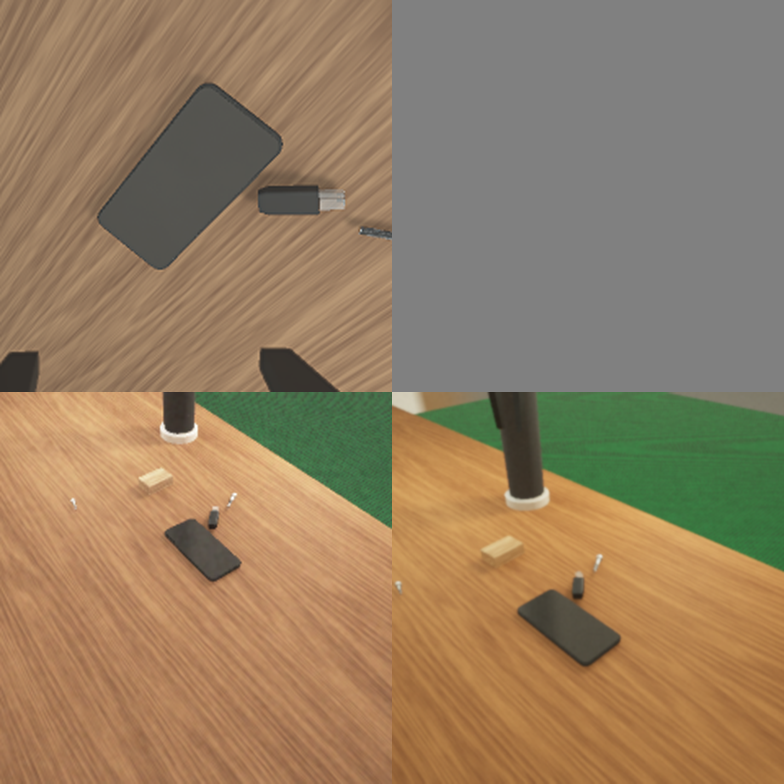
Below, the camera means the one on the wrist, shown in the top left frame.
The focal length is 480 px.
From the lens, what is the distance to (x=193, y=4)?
0.309 metres

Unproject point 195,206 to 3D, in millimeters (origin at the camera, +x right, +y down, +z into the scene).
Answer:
(-2, 8, 359)

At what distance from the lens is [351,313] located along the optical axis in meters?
0.380

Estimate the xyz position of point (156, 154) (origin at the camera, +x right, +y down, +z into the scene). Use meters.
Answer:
(-0.029, -0.030, 0.347)

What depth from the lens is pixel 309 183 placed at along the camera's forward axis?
34.5cm

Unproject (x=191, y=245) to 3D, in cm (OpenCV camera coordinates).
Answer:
(-0.5, 3.8, 38.2)

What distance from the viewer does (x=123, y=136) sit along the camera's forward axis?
35.5 cm

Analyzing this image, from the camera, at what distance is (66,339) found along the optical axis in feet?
1.479

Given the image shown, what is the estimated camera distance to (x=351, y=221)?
13.82 inches

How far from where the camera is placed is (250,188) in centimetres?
35.4

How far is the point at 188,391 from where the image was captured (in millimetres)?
444

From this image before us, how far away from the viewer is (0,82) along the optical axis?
0.355 meters
